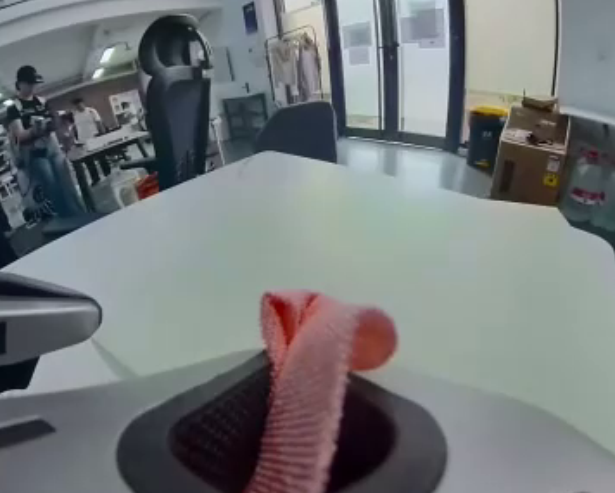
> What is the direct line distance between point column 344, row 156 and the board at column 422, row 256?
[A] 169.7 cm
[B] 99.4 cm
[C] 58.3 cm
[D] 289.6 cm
D
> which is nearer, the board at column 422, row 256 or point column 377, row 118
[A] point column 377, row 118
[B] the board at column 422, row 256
B
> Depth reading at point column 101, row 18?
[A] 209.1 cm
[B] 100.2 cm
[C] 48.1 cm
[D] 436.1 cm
A
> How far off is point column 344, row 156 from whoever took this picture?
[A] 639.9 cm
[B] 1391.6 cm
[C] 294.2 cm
C
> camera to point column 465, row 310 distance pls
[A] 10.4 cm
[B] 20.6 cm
B
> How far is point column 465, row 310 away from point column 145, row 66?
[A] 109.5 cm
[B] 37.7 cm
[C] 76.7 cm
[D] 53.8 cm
C
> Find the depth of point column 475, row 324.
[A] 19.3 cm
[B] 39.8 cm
A
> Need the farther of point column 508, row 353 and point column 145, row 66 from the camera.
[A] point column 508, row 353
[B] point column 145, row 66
B
